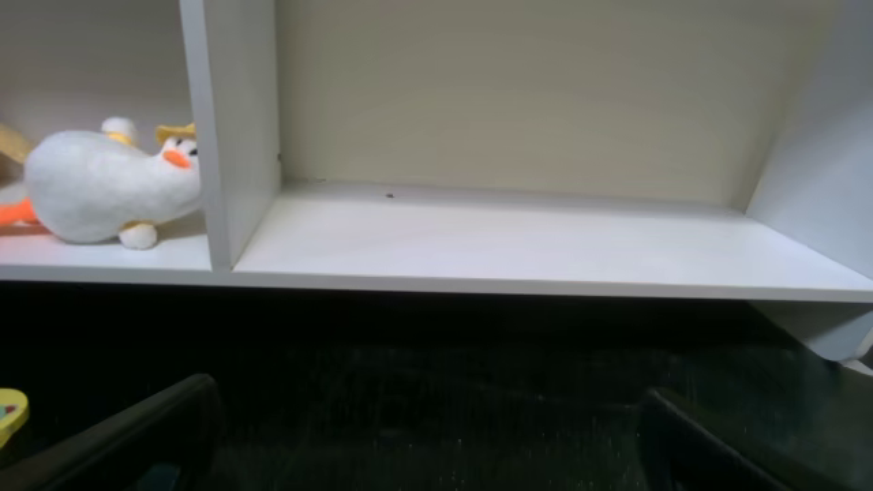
Report fingertip-to-white duck range.
a) 57 centimetres
b) 15 centimetres
c) 29 centimetres
d) 112 centimetres
c)

